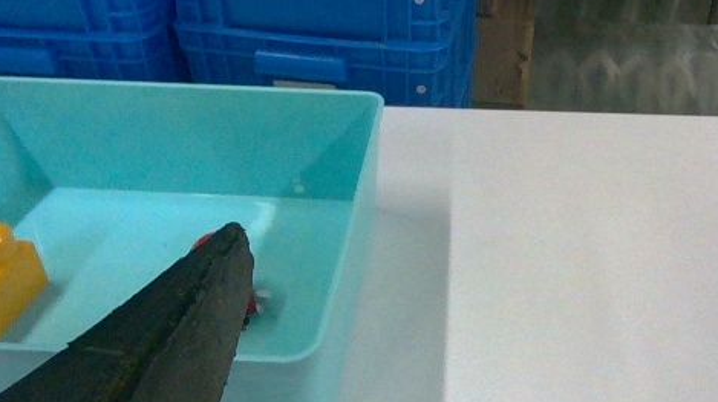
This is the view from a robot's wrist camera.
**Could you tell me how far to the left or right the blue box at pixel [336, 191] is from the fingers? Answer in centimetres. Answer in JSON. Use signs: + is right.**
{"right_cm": -9.9}

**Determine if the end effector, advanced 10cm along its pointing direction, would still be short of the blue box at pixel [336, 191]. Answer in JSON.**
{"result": true}

